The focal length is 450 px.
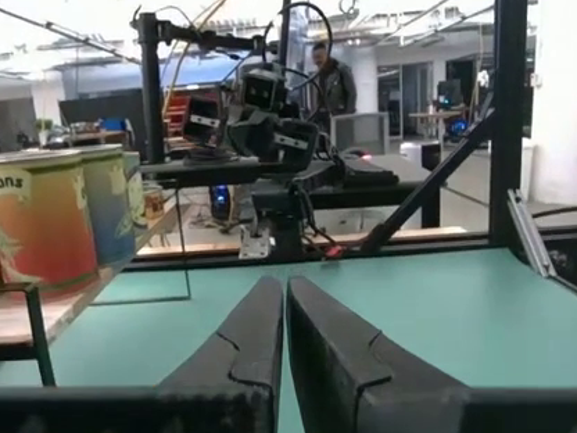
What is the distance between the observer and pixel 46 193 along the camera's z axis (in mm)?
282

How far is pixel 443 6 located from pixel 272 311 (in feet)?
16.32

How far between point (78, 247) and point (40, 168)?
0.06 meters

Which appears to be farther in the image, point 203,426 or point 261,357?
point 261,357

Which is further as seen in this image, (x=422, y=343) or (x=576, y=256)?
(x=576, y=256)

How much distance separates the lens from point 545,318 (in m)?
0.55

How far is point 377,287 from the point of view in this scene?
65.7 cm

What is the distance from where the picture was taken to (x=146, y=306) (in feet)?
2.10

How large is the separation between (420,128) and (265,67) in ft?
14.39

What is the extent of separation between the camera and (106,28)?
4.45 m

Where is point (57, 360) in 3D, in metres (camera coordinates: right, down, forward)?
(-0.273, 0.170, 0.504)

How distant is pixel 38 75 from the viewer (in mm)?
4421

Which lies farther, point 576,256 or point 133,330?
point 576,256

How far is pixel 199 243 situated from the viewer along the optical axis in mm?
907

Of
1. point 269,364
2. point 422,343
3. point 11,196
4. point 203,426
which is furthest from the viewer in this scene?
point 422,343

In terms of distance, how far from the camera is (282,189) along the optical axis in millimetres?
750

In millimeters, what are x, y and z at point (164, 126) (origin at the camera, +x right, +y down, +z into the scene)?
(-339, -243, 1194)

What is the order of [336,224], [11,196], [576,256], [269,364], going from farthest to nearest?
[336,224] → [576,256] → [11,196] → [269,364]

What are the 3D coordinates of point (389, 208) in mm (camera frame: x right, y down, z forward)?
(249, -19, 1163)

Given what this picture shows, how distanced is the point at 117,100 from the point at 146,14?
3760mm

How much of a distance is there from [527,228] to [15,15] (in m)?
4.98

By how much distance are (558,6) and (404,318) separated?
4.18 metres

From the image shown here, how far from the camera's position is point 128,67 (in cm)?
462.3
